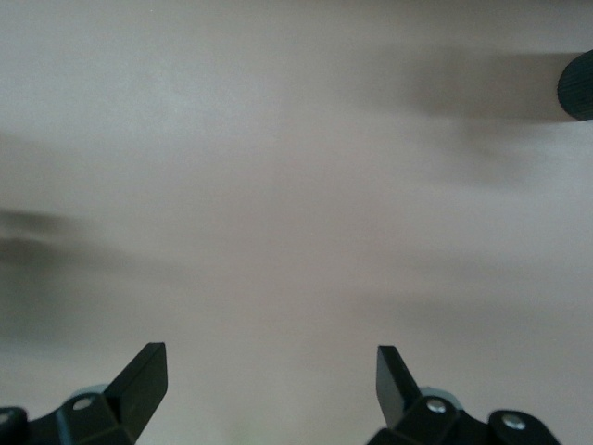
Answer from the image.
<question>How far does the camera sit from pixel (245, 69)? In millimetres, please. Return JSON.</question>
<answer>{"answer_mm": 544}</answer>
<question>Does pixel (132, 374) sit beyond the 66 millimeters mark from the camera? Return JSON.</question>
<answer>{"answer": true}</answer>
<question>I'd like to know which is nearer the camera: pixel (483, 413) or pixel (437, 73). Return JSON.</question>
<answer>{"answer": "pixel (437, 73)"}</answer>
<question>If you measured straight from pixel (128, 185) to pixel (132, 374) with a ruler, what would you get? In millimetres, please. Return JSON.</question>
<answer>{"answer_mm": 529}</answer>
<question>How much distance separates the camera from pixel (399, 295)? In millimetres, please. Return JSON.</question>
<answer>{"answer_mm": 591}</answer>
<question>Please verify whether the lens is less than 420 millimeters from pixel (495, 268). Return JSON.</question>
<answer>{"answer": false}</answer>
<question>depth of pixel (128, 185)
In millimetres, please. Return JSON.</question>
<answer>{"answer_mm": 589}</answer>
